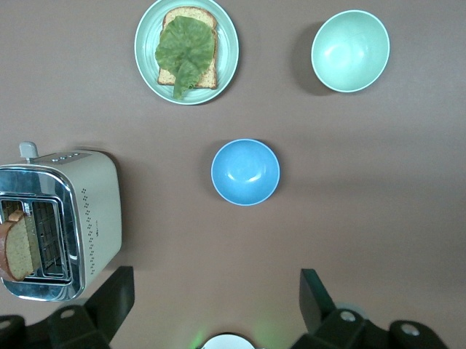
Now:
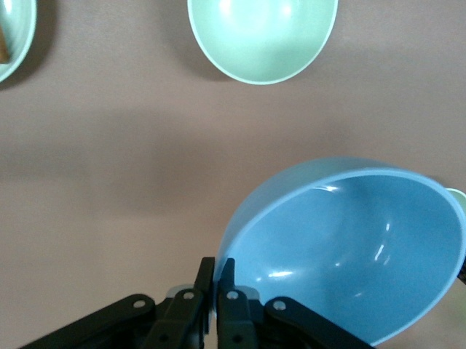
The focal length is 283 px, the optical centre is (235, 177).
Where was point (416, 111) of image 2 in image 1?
[454, 110]
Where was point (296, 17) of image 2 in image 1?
[367, 56]
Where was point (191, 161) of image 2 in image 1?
[301, 143]
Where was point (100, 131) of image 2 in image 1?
[251, 123]
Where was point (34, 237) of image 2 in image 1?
[203, 189]
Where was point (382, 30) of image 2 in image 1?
[422, 61]
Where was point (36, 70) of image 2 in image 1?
[226, 90]
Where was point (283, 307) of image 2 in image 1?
on the gripper
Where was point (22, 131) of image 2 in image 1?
[212, 123]
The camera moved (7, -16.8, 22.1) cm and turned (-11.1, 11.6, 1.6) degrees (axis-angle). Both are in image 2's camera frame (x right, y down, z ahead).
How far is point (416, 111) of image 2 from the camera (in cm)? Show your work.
Match in image 1: (454, 110)
Lens distortion: small
Without the rotation = (454, 110) rotated by (11.1, -11.6, -1.6) degrees = (382, 56)
Parallax in y = 56 - 111 = -55 px
Pixels from centre = 56 - 177 = -121 px
Depth = (focal length * move down - pixels from centre * move ahead) / parallax = (283 * (-16.8) - (-121) * 22.1) / (-55) = (-4754.4 - (-2674.1)) / (-55) = -2080.3 / (-55) = 37.8 cm
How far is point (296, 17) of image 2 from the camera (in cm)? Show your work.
Match in image 1: (367, 56)
Lens distortion: small
Without the rotation = (367, 56) rotated by (11.1, -11.6, -1.6) degrees = (308, -7)
Parallax in y = -7 - 17 = -24 px
Pixels from centre = -7 - 177 = -184 px
Depth = (focal length * move down - pixels from centre * move ahead) / parallax = (283 * (-16.8) - (-184) * 22.1) / (-24) = (-4754.4 - (-4066.4)) / (-24) = -688 / (-24) = 28.7 cm
